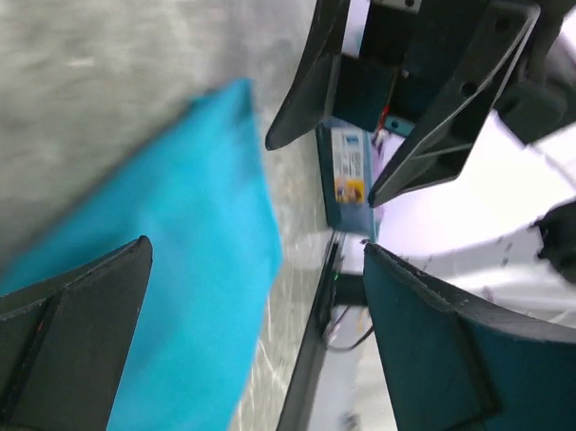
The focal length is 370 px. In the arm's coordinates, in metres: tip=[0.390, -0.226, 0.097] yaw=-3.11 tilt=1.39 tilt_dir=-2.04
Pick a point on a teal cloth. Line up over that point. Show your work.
Teal cloth: pixel (192, 193)
Going straight down, the gripper lands at: (101, 250)
Offset right in the image ≈ 0.054 m
Offset up in the image ≈ 0.037 m
Image right, in the arm's axes = (cos(yaw), sin(yaw)) = (cos(-3.11), sin(-3.11)) = (-1.000, -0.032)
Image up, in the arm's axes = (-sin(yaw), cos(yaw)) = (0.032, -1.000)
Move = offset right * image right + offset up * image up = 0.054 * (-1.000, -0.032) + 0.037 * (0.032, -1.000) = (-0.053, -0.039) m
New position = tip + move = (0.390, -0.226) + (-0.053, -0.039) = (0.337, -0.265) m
Distance to move = sqrt((-0.053)^2 + (-0.039)^2) = 0.066 m
Lined up before moving (within 0.02 m)? 0.066 >= 0.02, so no
